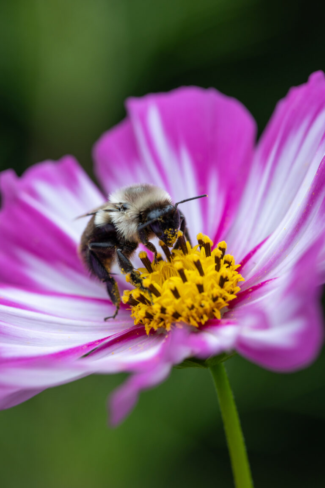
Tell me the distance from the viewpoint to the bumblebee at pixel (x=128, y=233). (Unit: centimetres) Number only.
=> 10.5
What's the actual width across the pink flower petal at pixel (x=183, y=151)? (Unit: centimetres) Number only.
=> 2.2
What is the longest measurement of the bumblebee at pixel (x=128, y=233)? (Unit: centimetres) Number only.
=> 1.3
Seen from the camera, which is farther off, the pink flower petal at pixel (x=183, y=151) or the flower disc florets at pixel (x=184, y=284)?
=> pink flower petal
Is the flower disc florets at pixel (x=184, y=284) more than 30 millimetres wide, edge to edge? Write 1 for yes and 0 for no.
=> 0
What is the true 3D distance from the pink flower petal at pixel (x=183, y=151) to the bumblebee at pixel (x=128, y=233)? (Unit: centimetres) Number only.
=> 2.8
